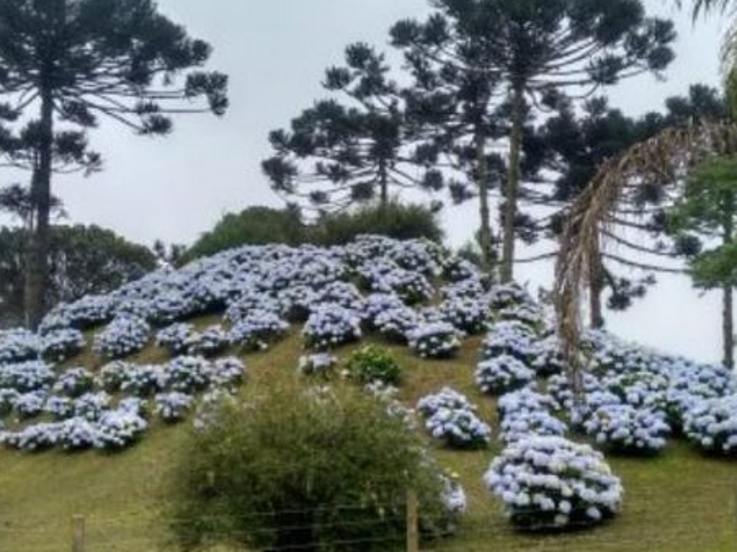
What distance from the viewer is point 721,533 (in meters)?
13.1

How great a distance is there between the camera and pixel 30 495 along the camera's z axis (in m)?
18.9

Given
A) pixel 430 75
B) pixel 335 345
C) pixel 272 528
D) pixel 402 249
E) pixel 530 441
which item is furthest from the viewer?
pixel 430 75

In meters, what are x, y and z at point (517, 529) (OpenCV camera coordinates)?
(1.74, 2.97, 14.11)

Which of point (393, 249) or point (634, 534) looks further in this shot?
point (393, 249)

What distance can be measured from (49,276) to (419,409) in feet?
79.9

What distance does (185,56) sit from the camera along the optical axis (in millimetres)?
31911

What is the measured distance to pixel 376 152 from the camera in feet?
120

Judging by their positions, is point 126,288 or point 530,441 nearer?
point 530,441

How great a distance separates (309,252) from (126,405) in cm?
735

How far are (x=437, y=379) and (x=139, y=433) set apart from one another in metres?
5.08

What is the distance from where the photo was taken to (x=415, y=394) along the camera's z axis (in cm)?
1992

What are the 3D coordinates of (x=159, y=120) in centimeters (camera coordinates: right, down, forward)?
(-554, -413, 3213)

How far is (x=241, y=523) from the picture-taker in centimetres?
1218

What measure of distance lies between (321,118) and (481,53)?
6164mm

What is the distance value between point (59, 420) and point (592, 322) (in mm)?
16476

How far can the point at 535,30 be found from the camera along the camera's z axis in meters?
29.7

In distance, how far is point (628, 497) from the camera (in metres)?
15.2

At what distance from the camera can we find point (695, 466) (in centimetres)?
1648

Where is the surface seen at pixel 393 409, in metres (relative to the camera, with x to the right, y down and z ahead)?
(0.27, 1.48, 13.48)

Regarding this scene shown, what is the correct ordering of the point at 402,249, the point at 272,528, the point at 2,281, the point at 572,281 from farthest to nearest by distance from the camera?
the point at 2,281 → the point at 402,249 → the point at 272,528 → the point at 572,281

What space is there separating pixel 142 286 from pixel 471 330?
9412mm

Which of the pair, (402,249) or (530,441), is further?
(402,249)
